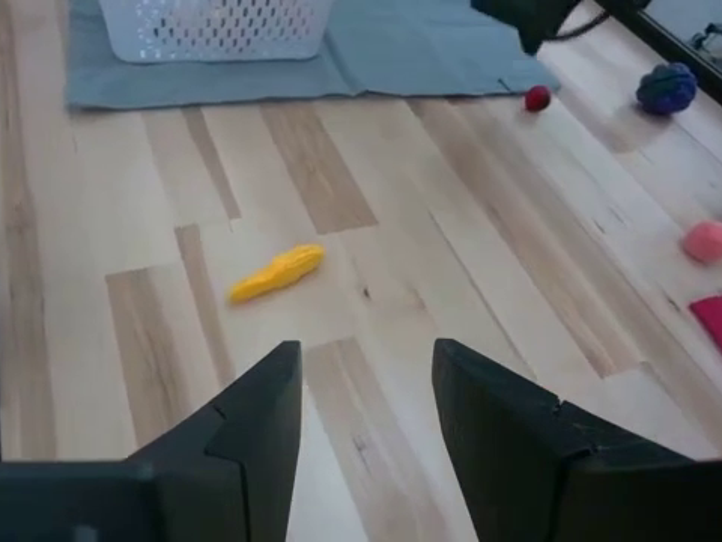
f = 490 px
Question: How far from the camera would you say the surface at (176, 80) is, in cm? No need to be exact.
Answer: About 37 cm from the camera.

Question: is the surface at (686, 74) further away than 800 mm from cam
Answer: no

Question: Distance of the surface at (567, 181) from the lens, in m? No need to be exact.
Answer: Maybe 0.42 m.

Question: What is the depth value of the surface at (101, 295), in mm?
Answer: That's 251 mm.

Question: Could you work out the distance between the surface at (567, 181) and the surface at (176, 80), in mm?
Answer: Straight line: 329 mm.

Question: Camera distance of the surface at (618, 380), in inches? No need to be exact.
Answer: It's 12 in away.

